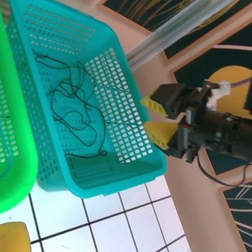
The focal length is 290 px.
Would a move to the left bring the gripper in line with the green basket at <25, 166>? yes
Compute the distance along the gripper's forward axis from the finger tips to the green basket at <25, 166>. 0.215 metres
